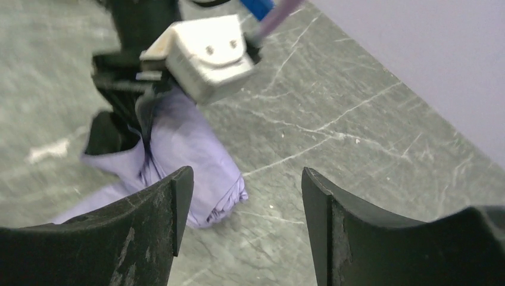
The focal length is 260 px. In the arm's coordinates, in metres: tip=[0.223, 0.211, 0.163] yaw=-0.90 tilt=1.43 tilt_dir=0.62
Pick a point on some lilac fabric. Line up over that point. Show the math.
Lilac fabric: at (186, 145)
Where the gripper would land: (208, 224)
Error right in the image ≈ -0.033 m
Error up in the image ≈ 0.065 m
Image right, in the arm's axes = (cos(yaw), sin(yaw)) = (cos(-0.90), sin(-0.90)) = (0.622, -0.783)
Image up, in the arm's axes = (-sin(yaw), cos(yaw)) = (0.783, 0.622)
Move = error right * image right + error up * image up = -0.033 * (0.622, -0.783) + 0.065 * (0.783, 0.622) = (0.030, 0.066) m
New position = tip + move = (0.223, 0.211) + (0.030, 0.066) = (0.253, 0.277) m
Distance to move = sqrt(0.030^2 + 0.066^2) = 0.072 m
Lined up before the move (within 0.02 m)? 0.072 >= 0.02, so no
